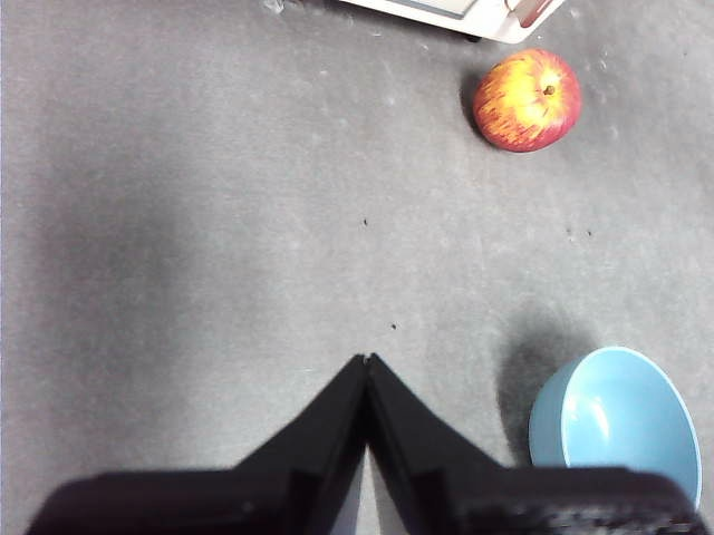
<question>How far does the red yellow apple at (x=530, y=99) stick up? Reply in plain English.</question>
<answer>I'd say 6.6 cm.</answer>
